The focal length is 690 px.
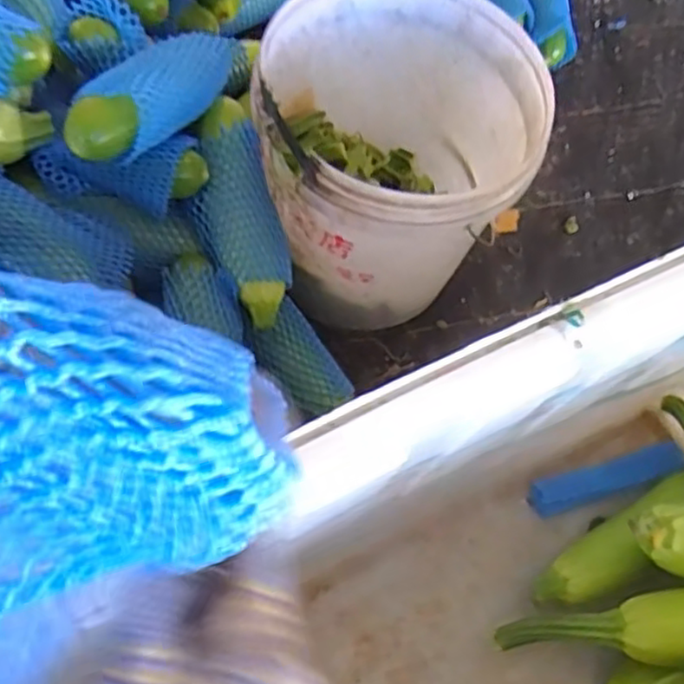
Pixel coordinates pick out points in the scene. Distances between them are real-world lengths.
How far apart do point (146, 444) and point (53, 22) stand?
0.60 metres

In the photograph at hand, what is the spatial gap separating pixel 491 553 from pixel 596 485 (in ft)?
0.41

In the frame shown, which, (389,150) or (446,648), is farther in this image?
(389,150)

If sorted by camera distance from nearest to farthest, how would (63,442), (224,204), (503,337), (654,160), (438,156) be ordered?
1. (63,442)
2. (503,337)
3. (224,204)
4. (438,156)
5. (654,160)

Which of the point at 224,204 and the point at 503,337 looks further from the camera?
the point at 224,204

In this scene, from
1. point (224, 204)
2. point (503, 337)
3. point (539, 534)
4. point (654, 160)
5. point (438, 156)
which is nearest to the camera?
point (503, 337)

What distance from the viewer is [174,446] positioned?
0.14 m

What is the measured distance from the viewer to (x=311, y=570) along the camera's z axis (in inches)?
25.35

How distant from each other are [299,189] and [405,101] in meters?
0.25

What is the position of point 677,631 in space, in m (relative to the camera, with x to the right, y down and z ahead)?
(0.270, 0.234, 0.584)

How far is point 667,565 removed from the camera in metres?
0.58

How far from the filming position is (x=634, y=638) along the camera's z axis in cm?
58.8

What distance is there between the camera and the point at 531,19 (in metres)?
0.93

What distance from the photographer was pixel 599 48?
100.0cm

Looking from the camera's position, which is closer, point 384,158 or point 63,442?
point 63,442

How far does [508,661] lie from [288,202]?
453 millimetres

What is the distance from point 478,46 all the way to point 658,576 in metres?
0.51

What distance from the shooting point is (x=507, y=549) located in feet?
2.22

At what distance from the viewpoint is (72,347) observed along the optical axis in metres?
0.14

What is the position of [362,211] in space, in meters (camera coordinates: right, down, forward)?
(0.015, -0.102, 0.547)

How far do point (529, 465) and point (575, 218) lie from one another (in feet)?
1.07

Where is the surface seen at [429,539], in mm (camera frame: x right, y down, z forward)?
(83, 189, 673)

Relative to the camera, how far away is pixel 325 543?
0.65m
